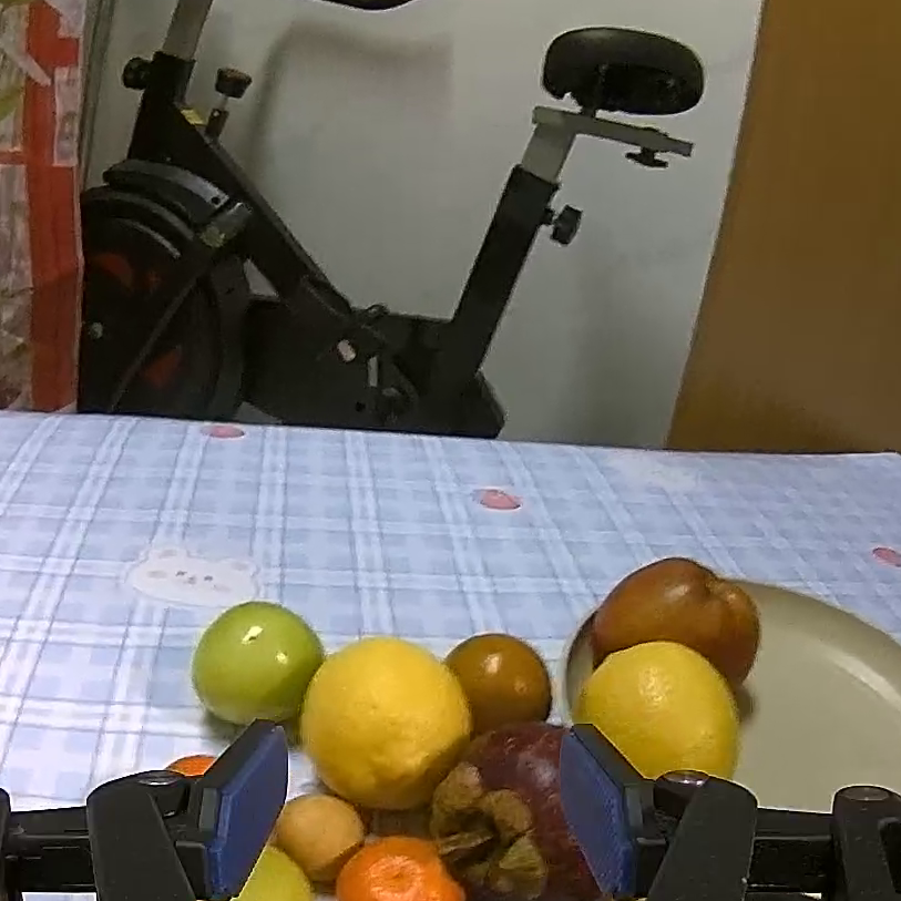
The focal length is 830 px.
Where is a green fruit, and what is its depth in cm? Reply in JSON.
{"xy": [258, 657], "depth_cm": 28.0}
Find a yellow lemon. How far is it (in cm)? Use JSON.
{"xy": [388, 717], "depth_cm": 25.0}
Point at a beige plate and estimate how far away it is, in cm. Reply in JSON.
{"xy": [837, 703], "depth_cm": 33.7}
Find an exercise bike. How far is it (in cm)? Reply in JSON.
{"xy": [178, 327], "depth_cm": 120.1}
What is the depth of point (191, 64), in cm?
102.9
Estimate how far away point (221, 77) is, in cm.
100.9
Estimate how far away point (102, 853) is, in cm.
8.0
